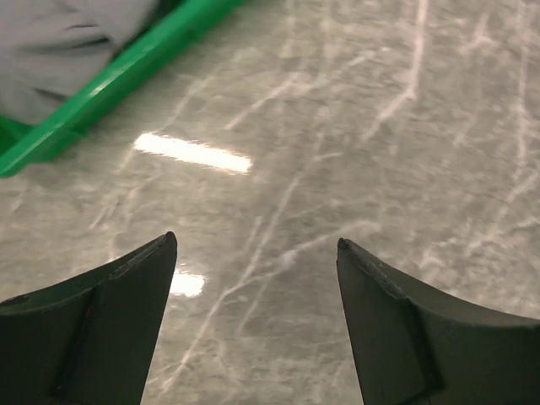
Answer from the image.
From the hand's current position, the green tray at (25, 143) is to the left.
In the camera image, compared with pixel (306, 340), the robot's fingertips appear higher.
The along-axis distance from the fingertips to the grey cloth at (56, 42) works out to 14 cm.
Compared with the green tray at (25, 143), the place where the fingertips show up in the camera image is lower.
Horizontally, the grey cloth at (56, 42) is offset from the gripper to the left.
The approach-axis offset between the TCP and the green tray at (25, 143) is 9 cm.
